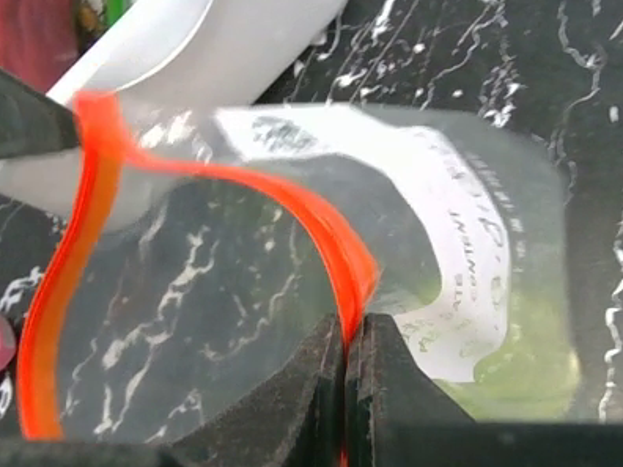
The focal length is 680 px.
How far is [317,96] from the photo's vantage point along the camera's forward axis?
493 millimetres

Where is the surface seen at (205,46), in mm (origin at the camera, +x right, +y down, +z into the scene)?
(-62, -112, 420)

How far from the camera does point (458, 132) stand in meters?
0.44

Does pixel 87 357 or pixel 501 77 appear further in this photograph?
pixel 87 357

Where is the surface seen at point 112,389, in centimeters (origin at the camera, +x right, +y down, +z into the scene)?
(-12.9, 10.3, 46.3)

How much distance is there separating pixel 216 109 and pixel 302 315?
0.497 ft

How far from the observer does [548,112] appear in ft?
1.39

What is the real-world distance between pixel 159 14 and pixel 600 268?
28.3 centimetres

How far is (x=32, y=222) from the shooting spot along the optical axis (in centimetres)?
54.7

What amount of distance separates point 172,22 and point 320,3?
5.10 inches

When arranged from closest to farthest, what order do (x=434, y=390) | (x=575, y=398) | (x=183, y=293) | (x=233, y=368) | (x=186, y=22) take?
(x=434, y=390)
(x=575, y=398)
(x=186, y=22)
(x=233, y=368)
(x=183, y=293)

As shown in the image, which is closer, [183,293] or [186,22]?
[186,22]

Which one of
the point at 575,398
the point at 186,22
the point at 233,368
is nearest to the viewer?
the point at 575,398

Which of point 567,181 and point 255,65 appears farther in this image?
point 255,65

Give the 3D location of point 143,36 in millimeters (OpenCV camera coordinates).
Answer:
(-89, -106, 381)

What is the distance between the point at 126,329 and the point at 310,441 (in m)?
0.41

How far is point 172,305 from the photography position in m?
0.47

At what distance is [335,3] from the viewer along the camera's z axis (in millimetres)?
492

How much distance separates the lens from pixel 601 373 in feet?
1.18

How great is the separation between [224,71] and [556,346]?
0.27 metres

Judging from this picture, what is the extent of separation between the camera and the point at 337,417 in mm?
123

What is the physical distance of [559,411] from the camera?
361mm

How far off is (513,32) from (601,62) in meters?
0.06
